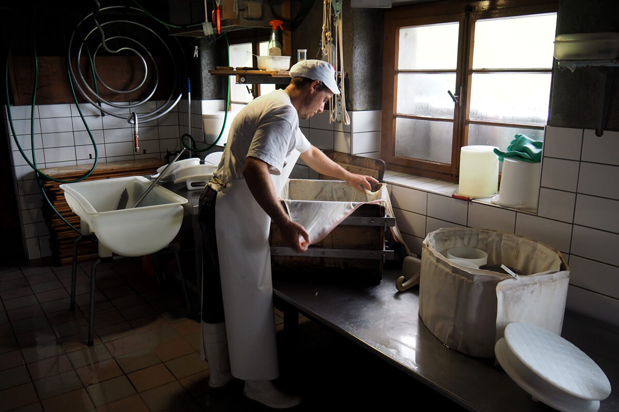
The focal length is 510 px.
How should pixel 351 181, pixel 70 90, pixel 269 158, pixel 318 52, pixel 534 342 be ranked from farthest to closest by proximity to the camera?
pixel 70 90
pixel 318 52
pixel 351 181
pixel 269 158
pixel 534 342

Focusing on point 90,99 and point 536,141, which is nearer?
point 536,141

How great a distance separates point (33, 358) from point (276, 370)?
1403mm

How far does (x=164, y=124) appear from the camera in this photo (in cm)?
473

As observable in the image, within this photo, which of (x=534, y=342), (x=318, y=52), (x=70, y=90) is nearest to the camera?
(x=534, y=342)

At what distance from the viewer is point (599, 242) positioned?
1.89 m

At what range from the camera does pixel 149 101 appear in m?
4.60

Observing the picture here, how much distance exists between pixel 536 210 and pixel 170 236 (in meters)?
1.90

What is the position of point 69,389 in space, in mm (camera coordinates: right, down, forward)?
(-1145, 879, 2428)

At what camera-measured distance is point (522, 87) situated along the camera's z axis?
7.60 ft

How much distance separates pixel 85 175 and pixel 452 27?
9.72 ft

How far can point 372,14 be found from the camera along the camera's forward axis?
283 cm

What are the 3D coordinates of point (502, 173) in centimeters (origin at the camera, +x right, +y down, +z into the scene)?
(85, -14, 224)

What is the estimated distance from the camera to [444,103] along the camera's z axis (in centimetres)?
268

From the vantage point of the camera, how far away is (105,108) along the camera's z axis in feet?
14.5

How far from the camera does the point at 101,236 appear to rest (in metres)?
2.65

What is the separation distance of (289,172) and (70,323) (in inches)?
69.4

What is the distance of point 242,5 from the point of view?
3.00 metres

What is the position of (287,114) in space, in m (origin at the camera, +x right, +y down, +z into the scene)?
(-0.08, -0.35, 1.96)

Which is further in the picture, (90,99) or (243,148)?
(90,99)

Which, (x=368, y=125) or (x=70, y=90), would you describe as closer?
(x=368, y=125)

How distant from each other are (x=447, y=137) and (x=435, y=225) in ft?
1.67

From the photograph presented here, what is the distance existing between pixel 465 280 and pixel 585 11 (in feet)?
3.53
